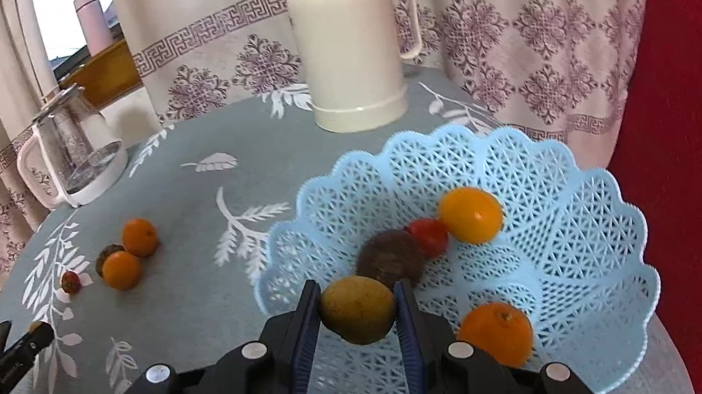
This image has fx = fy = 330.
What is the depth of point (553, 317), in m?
0.155
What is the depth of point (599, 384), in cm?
8.7
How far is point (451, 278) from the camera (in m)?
0.196
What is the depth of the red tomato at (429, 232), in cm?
21.2
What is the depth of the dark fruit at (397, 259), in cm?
20.0
